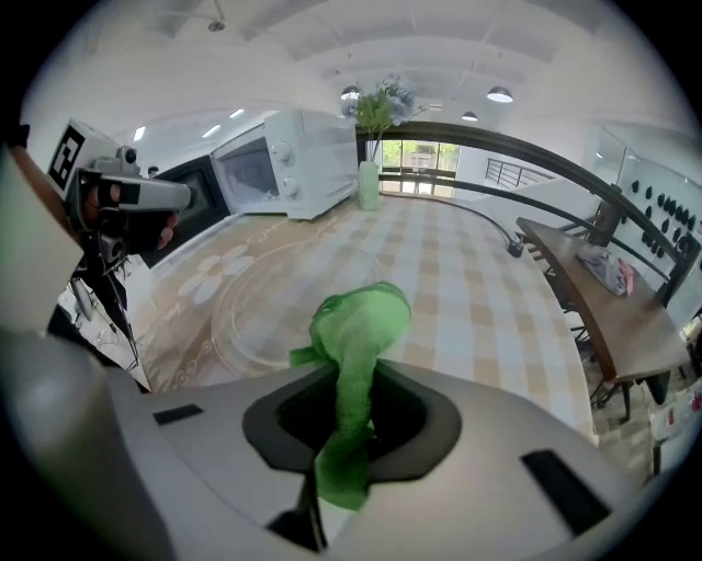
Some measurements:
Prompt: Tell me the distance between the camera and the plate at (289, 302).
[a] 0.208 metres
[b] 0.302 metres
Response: [a]

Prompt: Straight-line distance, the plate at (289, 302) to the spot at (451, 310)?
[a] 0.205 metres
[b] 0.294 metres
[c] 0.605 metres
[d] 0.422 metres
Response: [a]

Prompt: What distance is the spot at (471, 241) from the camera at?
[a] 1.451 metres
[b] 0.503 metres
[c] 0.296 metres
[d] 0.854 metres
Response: [c]

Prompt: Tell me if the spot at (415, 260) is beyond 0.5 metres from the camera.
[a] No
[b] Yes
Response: [a]

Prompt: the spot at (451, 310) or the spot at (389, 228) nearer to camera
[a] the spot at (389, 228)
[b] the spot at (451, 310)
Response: [b]

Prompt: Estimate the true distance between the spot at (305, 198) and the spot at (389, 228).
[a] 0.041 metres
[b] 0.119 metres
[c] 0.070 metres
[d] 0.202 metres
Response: [d]

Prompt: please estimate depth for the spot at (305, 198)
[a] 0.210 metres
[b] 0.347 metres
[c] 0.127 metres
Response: [b]

